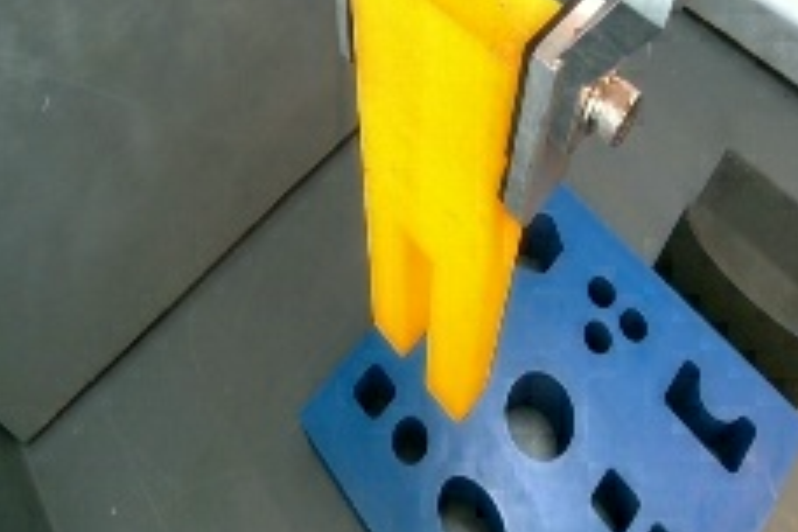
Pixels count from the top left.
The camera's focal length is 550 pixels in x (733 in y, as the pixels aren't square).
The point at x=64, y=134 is 10.5 cm above the table.
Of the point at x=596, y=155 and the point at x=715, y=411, the point at x=715, y=411 is higher.
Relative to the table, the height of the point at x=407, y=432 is 3.4 cm.
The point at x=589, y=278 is 4.9 cm above the table.
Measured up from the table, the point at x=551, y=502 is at 4.8 cm.
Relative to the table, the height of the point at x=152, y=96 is 8.9 cm.
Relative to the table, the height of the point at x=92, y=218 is 6.8 cm.
